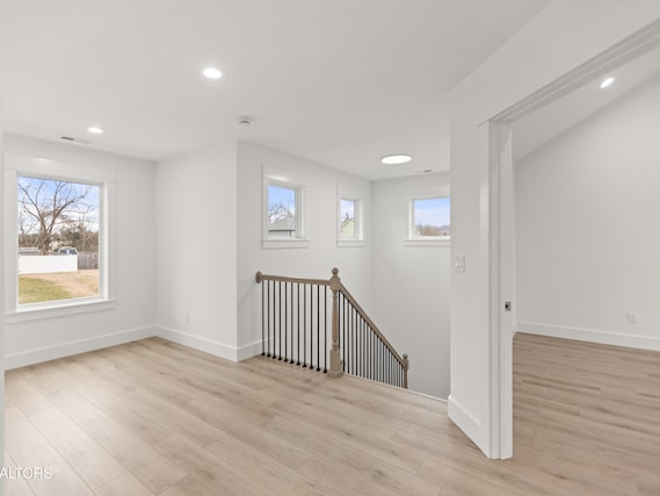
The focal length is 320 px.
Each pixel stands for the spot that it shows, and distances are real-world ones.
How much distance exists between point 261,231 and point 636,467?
11.8ft

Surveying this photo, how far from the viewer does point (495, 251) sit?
6.73 feet

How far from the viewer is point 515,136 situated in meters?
3.93

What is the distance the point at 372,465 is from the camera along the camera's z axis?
6.37 feet

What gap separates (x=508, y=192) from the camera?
2081 millimetres

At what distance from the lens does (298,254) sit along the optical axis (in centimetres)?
452

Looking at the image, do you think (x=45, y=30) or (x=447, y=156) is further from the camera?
(x=447, y=156)

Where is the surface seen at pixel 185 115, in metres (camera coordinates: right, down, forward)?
(-1.33, -1.21, 2.92)

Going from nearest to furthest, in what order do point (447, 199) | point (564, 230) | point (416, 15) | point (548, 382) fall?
point (416, 15)
point (548, 382)
point (564, 230)
point (447, 199)

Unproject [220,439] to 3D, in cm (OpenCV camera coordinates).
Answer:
(-74, 129, 217)

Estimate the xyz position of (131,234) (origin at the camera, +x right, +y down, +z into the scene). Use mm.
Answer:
(-2690, -189, 4292)

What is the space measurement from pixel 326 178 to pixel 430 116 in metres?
2.21

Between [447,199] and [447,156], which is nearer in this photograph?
[447,156]

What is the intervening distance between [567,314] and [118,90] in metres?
5.70

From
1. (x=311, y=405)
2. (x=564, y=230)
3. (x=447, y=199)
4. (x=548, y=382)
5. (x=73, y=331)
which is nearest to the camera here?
(x=311, y=405)

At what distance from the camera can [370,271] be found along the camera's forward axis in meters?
6.32

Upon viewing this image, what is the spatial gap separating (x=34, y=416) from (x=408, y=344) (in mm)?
5114

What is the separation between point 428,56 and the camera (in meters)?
2.08

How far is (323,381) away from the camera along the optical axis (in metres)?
3.13

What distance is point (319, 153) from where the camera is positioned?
430 centimetres

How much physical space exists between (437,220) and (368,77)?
3871mm

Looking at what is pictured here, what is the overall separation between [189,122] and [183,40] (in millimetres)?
1346

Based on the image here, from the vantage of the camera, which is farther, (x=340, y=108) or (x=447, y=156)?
(x=447, y=156)
